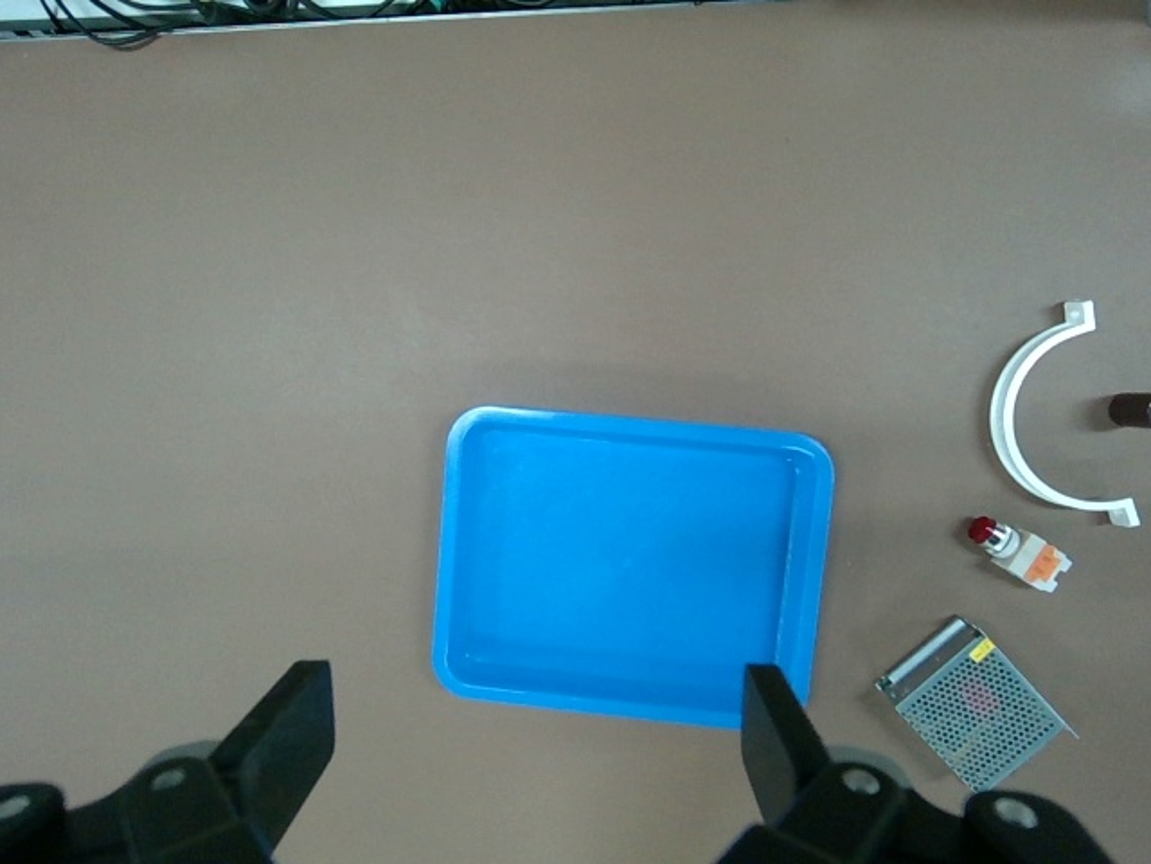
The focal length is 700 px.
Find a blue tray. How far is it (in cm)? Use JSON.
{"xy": [630, 558], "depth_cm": 63.4}
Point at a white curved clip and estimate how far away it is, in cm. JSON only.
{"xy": [1121, 512], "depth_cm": 59.1}
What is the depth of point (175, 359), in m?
0.645
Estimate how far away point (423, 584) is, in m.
0.648
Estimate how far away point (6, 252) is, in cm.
64.6
